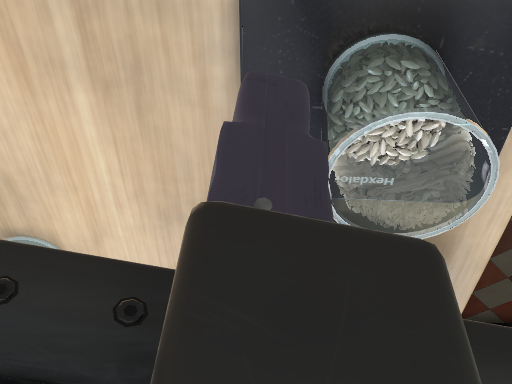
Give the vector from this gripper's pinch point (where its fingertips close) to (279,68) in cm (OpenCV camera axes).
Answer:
(1.0, -4.7, 12.9)

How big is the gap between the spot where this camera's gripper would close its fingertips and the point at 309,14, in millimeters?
129

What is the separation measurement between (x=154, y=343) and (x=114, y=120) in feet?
0.964

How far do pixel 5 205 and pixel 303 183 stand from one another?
0.364 m

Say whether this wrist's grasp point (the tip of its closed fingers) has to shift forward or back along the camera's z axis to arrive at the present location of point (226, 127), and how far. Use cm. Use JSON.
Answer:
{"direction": "back", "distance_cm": 3.5}

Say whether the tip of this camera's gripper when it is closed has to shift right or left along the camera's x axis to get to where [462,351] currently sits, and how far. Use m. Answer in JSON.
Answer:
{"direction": "right", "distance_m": 0.017}

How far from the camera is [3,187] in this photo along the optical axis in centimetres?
38.8

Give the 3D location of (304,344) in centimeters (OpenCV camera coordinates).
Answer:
(0.4, 1.4, 4.5)

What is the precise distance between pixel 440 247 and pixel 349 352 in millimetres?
392

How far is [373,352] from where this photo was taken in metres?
0.046

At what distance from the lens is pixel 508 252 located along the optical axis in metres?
1.677

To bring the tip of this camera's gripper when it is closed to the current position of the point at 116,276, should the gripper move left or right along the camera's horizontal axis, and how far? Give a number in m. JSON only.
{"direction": "left", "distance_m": 0.024}

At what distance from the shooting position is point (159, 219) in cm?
40.4

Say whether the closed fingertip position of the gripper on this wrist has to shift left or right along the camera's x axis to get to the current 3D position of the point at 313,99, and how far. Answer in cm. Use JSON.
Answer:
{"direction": "right", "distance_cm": 3.1}

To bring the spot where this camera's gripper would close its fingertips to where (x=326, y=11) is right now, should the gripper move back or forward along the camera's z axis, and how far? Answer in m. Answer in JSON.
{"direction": "forward", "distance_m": 0.104}

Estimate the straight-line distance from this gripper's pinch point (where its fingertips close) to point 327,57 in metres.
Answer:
0.138

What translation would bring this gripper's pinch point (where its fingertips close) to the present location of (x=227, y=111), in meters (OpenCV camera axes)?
(-0.023, -0.029, 0.172)

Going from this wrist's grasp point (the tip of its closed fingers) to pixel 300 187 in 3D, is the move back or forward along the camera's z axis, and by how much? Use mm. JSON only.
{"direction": "back", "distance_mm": 46}

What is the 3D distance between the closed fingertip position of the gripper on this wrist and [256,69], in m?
0.138

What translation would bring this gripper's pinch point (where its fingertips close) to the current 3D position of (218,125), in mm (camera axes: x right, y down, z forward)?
(-30, -20, 180)
